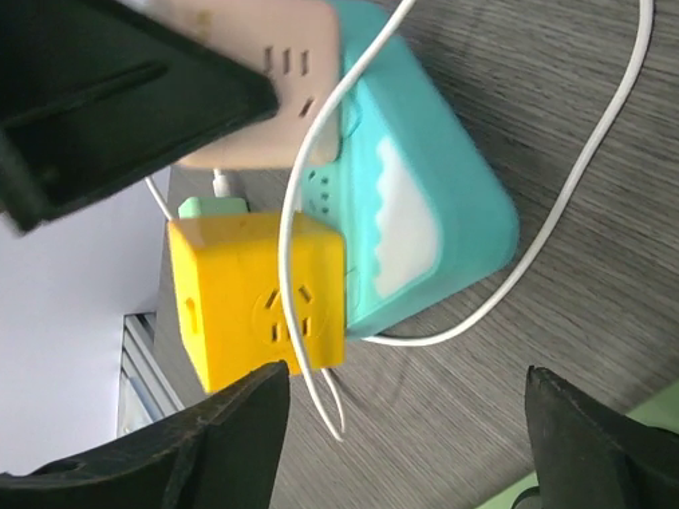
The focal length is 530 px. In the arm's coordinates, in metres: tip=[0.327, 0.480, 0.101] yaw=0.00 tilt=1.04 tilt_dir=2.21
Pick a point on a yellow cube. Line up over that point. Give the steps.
Yellow cube: pixel (233, 328)
Going straight down, the gripper lands at: (549, 345)
Error right in the image ≈ -0.079 m
Error up in the image ≈ 0.007 m
Image right, in the arm's axes = (cos(yaw), sin(yaw)) = (cos(0.00), sin(0.00)) = (1.000, 0.000)
Image up, in the arm's axes = (-sin(yaw), cos(yaw)) = (0.000, 1.000)
Move = error right × image right + error up × image up = -0.079 × (1.000, 0.000) + 0.007 × (0.000, 1.000) = (-0.079, 0.007) m
Goal = tip + move = (0.327, 0.480) + (-0.079, 0.007) = (0.248, 0.487) m
Length of the move = √((-0.079)² + 0.007²) = 0.079 m
Lined up before the move (within 0.02 m)? 0.079 ≥ 0.02, so no
